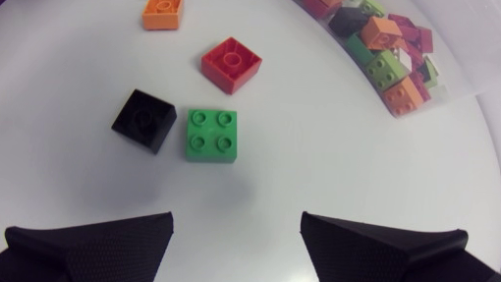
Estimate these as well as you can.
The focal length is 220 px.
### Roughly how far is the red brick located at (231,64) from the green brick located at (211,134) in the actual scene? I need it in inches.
Approx. 2.4 in.

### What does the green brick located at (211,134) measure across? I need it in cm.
Approx. 3.1 cm.

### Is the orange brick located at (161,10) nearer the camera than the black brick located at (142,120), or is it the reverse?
The black brick.

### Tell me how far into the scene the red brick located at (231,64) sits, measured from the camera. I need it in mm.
Approx. 158 mm.

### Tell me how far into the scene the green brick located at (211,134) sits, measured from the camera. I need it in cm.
Approx. 13.7 cm.

